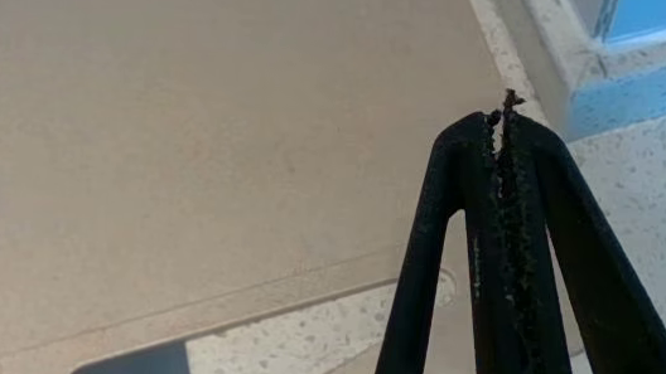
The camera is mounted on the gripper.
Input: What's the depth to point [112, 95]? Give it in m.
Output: 0.371 m
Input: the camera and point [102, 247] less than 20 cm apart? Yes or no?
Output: no
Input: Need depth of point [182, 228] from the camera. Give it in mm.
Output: 339 mm
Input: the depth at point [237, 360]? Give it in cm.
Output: 31.3 cm
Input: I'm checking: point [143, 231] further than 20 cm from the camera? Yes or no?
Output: yes
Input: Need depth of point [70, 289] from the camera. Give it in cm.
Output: 33.1 cm
